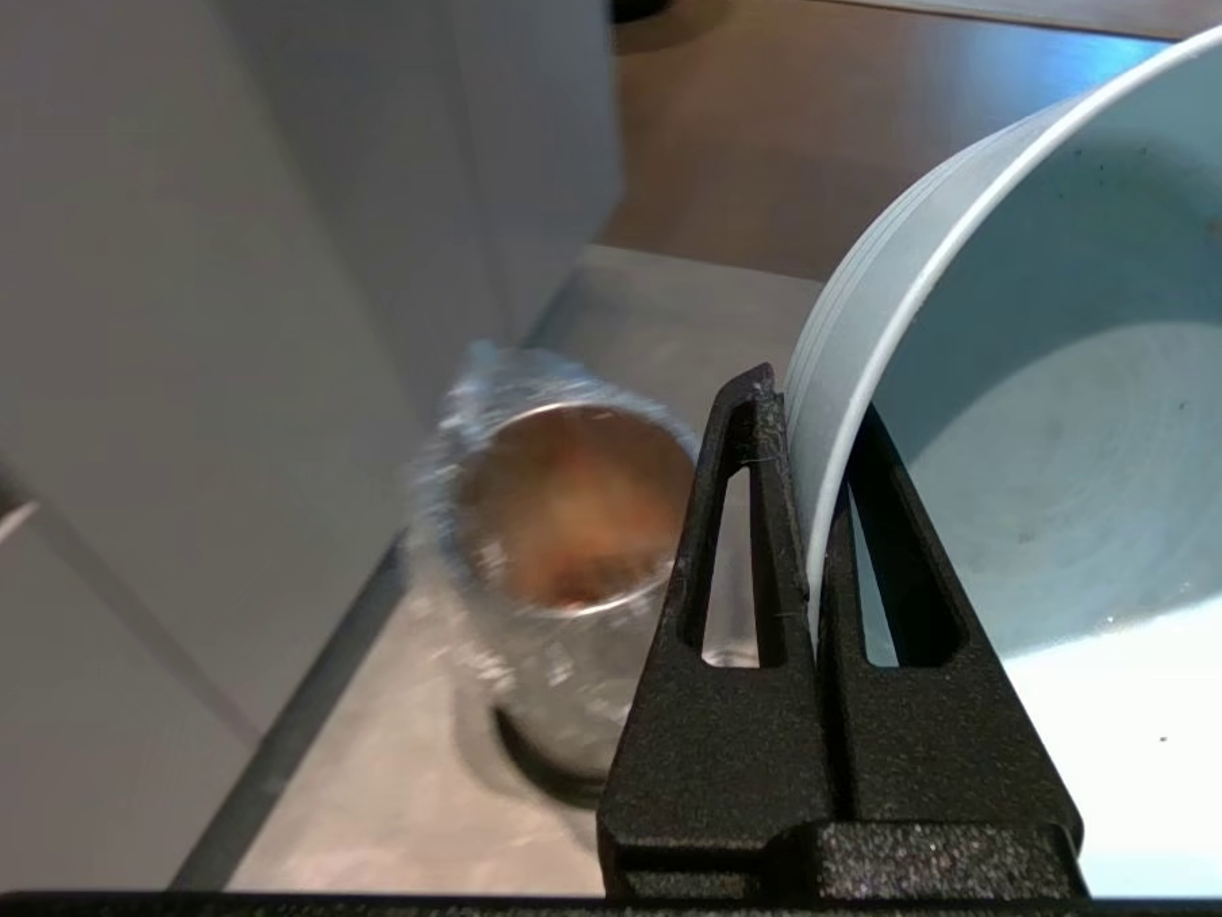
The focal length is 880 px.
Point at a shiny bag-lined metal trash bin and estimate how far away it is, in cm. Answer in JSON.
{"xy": [552, 537], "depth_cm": 75.4}
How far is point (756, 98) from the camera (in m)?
1.591
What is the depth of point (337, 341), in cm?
68.5
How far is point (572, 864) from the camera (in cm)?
72.1
